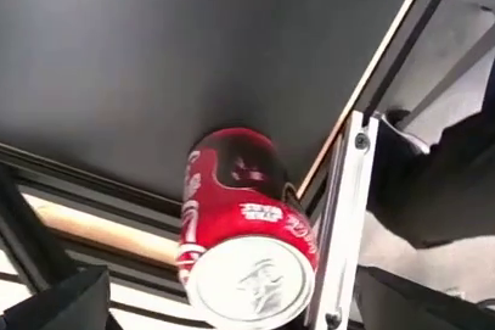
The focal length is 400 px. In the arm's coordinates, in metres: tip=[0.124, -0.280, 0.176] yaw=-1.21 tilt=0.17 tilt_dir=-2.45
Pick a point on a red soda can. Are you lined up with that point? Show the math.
Red soda can: at (248, 244)
Spot straight below the gripper: (198, 112)
Error right in the image ≈ 0.015 m
Error up in the image ≈ -0.024 m
Image right, in the arm's axes = (cos(yaw), sin(yaw)) = (cos(-1.21), sin(-1.21)) = (0.353, -0.936)
Image up, in the arm's axes = (-sin(yaw), cos(yaw)) = (0.936, 0.353)
Move = error right × image right + error up × image up = 0.015 × (0.353, -0.936) + (-0.024) × (0.936, 0.353) = (-0.017, -0.023) m
New position = tip + move = (0.124, -0.280) + (-0.017, -0.023) = (0.107, -0.303) m
Distance to move = √((-0.017)² + (-0.023)²) = 0.029 m
Lined up (within 0.02 m)? 0.029 ≥ 0.02, so no
